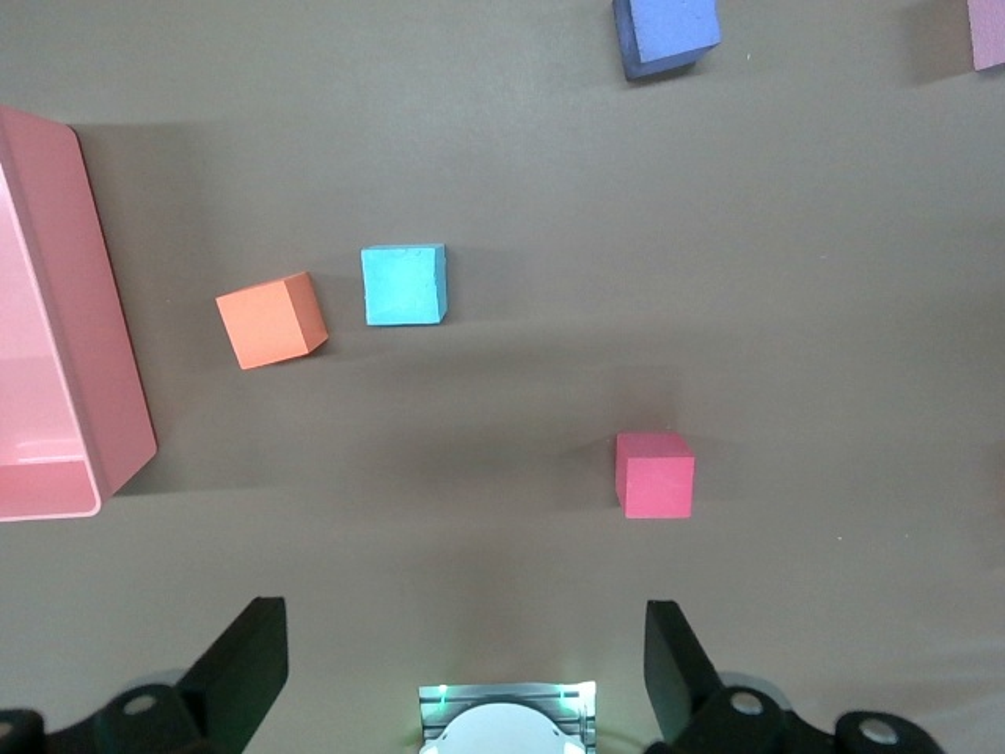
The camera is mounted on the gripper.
the block near (274, 322) grip opening: 7.8 cm
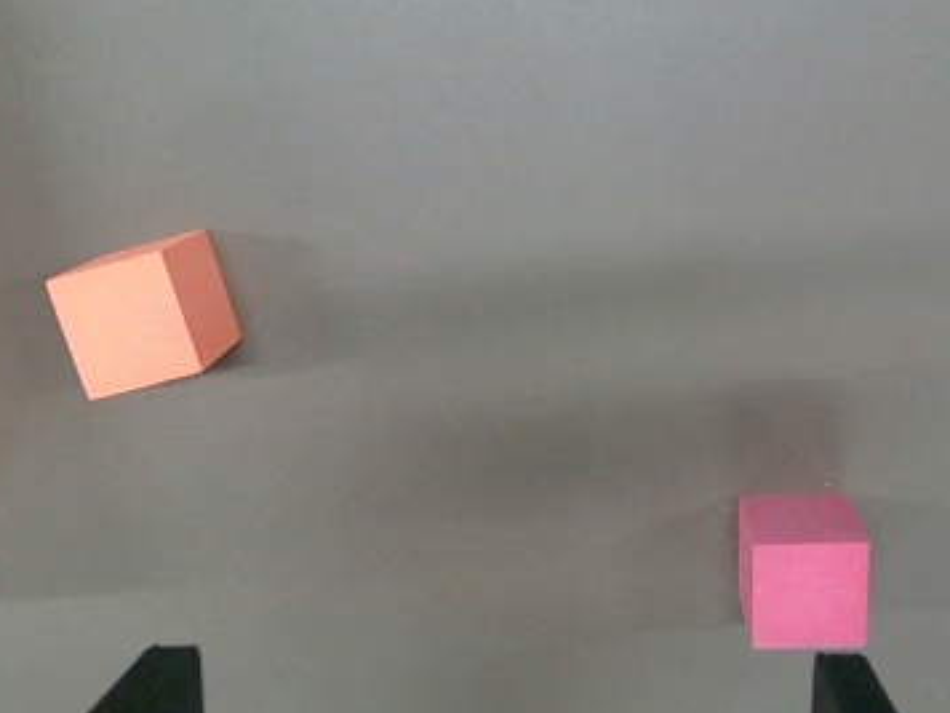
the red block near (801, 540) grip opening: 6.4 cm
